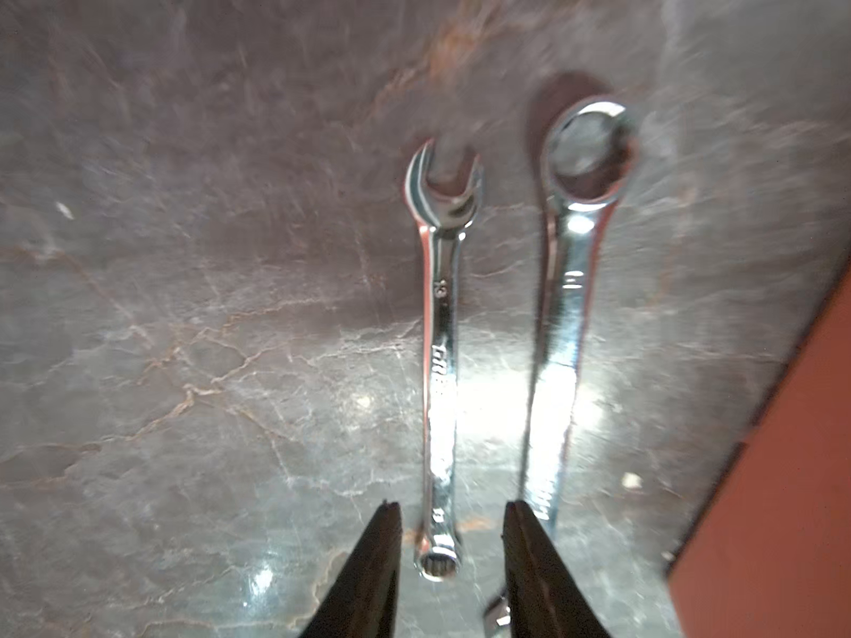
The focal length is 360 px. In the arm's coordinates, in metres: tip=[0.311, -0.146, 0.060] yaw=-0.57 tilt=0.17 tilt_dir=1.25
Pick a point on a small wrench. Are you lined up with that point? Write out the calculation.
Small wrench: pixel (442, 353)
Where the gripper would land: (458, 412)
Offset right in the picture ~ -0.006 m
Offset up in the picture ~ 0.024 m
Picture right, in the arm's axes = (cos(yaw), sin(yaw)) = (cos(-0.57), sin(-0.57)) = (0.842, -0.540)
Picture up, in the arm's axes = (-sin(yaw), cos(yaw)) = (0.540, 0.842)
Move = offset right * picture right + offset up * picture up = -0.006 * (0.842, -0.540) + 0.024 * (0.540, 0.842) = (0.008, 0.023) m
Goal = tip + move = (0.311, -0.146) + (0.008, 0.023) = (0.319, -0.123) m
Distance to move = sqrt(0.008**2 + 0.023**2) = 0.024 m
Lined up (within 0.02 m)? 0.024 >= 0.02, so no
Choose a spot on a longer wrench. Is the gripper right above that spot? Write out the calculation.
Longer wrench: pixel (559, 331)
Where the gripper would land: (458, 412)
Offset right in the picture ~ 0.036 m
Offset up in the picture ~ 0.033 m
Picture right, in the arm's axes = (cos(yaw), sin(yaw)) = (cos(-0.57), sin(-0.57)) = (0.842, -0.540)
Picture up, in the arm's axes = (-sin(yaw), cos(yaw)) = (0.540, 0.842)
Move = offset right * picture right + offset up * picture up = 0.036 * (0.842, -0.540) + 0.033 * (0.540, 0.842) = (0.048, 0.008) m
Goal = tip + move = (0.311, -0.146) + (0.048, 0.008) = (0.359, -0.138) m
Distance to move = sqrt(0.048**2 + 0.008**2) = 0.049 m
Lined up (within 0.02 m)? 0.049 >= 0.02, so no
